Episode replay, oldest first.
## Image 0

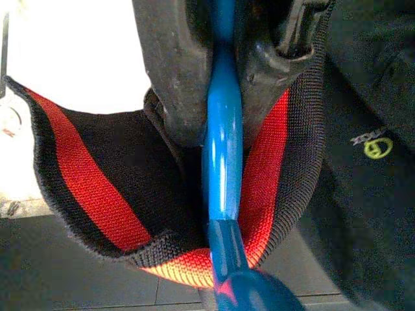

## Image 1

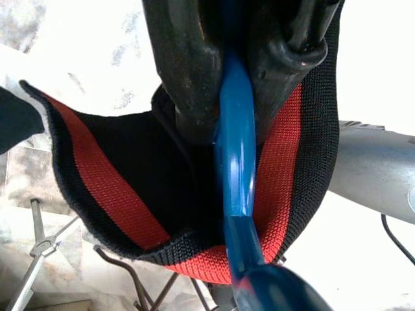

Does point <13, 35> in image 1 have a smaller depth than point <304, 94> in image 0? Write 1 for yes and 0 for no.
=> 0
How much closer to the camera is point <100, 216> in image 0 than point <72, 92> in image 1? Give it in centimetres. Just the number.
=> 79.2
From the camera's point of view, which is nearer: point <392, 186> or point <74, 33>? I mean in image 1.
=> point <392, 186>
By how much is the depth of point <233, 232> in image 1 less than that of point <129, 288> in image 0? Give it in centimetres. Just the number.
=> 59.3
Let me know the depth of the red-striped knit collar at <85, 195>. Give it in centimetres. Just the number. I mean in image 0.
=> 7.6
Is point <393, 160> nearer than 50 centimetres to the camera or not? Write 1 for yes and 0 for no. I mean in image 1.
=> 1
